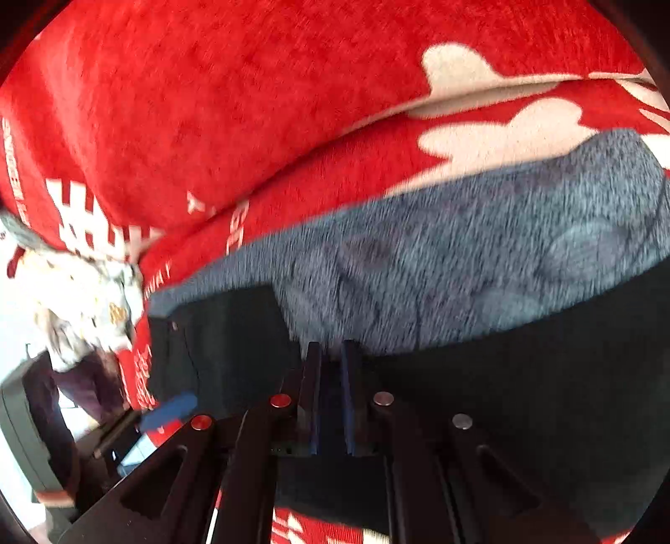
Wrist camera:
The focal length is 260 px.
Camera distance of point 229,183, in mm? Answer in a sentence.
The camera is separated from point 229,183 by 213 mm.
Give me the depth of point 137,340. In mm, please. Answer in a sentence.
Judging by eye, point 137,340 is 452 mm from the camera.
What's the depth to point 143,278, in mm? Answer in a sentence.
From the viewpoint of this photo, point 143,278 is 467 mm away.
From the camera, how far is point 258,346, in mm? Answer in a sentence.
Point 258,346 lies at roughly 151 mm from the camera.
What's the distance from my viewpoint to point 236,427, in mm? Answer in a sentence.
The z-distance from the camera to point 236,427 is 68 mm.
